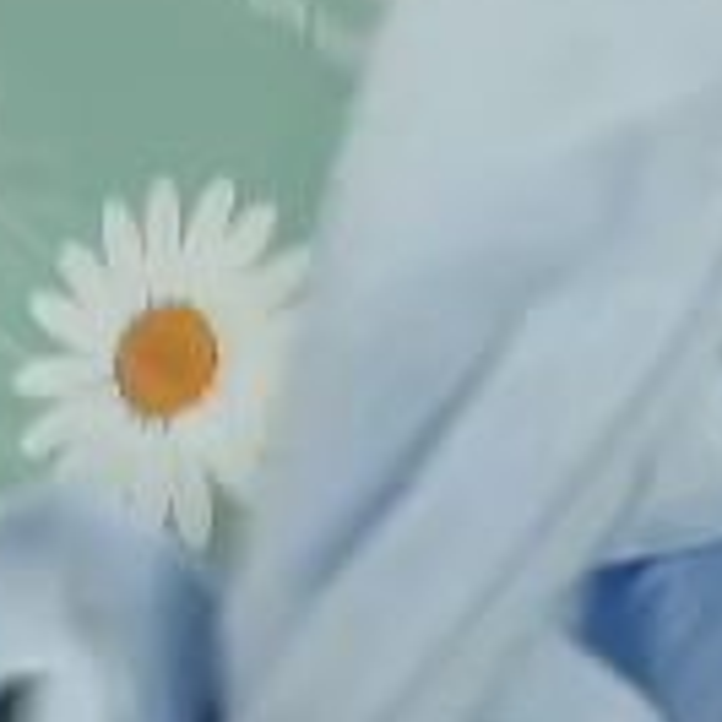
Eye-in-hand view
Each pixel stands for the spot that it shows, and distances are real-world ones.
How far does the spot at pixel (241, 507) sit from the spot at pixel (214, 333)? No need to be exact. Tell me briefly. Looks like 55 millimetres.
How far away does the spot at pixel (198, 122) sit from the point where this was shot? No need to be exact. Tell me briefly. Depth: 401 millimetres.
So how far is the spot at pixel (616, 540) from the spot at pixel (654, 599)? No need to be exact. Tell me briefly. They're about 17 millimetres apart.
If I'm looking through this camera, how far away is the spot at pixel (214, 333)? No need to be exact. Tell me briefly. It's 383 millimetres away.
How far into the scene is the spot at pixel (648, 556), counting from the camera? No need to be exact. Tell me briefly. About 314 millimetres.
